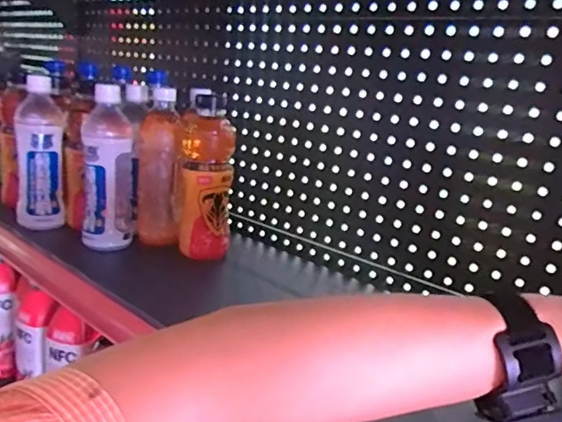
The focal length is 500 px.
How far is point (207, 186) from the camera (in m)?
0.629
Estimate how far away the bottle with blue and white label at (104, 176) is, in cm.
67.0
